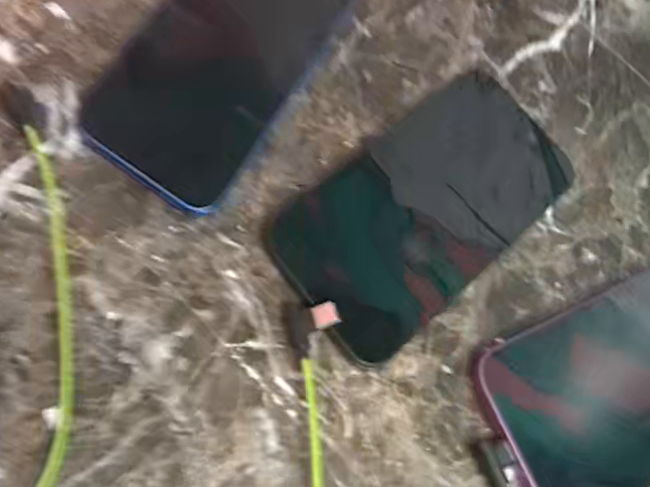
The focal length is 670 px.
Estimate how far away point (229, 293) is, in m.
0.27
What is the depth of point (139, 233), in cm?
26.8
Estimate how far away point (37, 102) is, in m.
0.28
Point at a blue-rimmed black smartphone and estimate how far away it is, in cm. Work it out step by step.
Position in the image: (199, 84)
Edge pixels: (155, 12), (283, 105)
Size in pixels = √((283 - 155)² + (105 - 12)²) = 158 px
Real size ≈ 6.9 cm
Depth = focal length · real size / size in pixels = 670 · 6.9 / 158 = 29.3 cm
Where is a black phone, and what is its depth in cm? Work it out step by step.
Position in the image: (378, 243)
Edge pixels: (365, 147), (475, 275)
Size in pixels = √((475 - 365)² + (275 - 147)²) = 169 px
Real size ≈ 7.0 cm
Depth = focal length · real size / size in pixels = 670 · 7.0 / 169 = 27.8 cm
